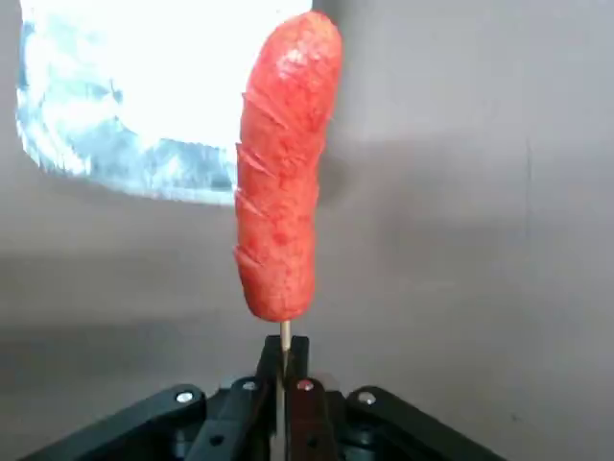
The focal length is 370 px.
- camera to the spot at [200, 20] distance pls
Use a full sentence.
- In camera coordinates, the spot at [200, 20] has a depth of 197 mm.
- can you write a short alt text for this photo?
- a black gripper holds a reddish sausage on a thin stick over a gray surface, with a shiny silvery object behind it.
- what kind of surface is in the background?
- it's a plain, smooth grayish surface with some soft shadows and faint reflections.
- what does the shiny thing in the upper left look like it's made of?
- it looks like shiny metal, maybe aluminum foil.
